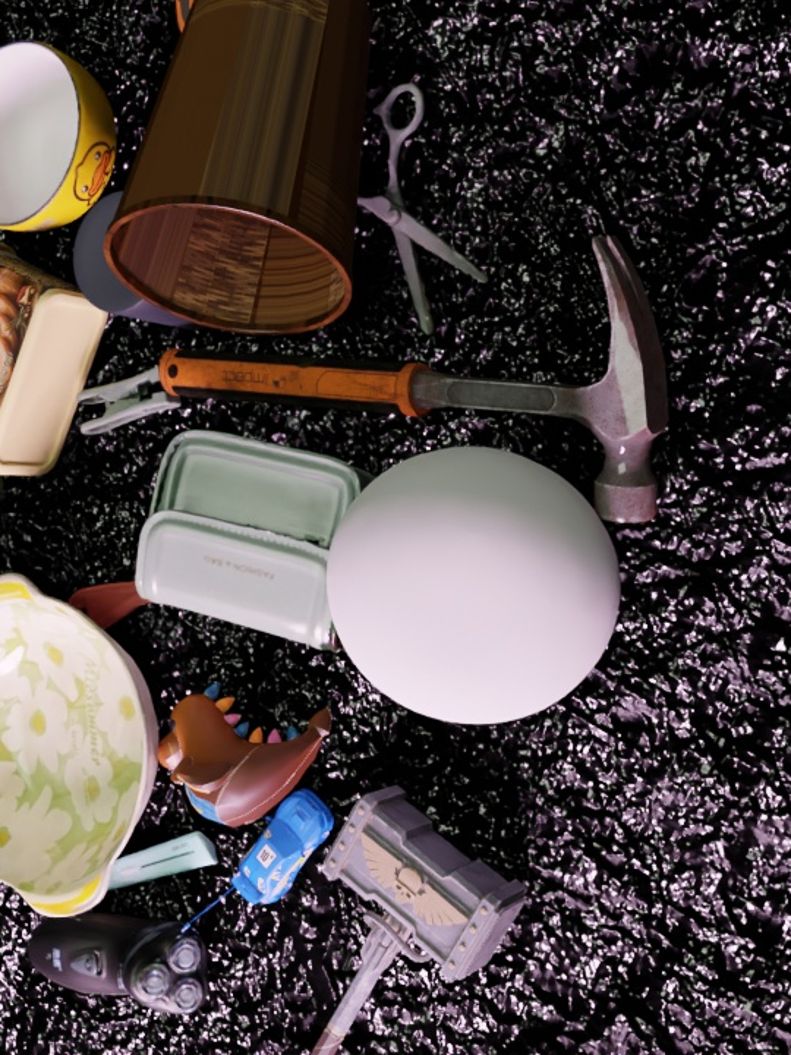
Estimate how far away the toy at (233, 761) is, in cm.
80.7
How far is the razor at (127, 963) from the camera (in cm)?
84.5
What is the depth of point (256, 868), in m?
0.768
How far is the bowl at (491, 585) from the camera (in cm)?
67.3
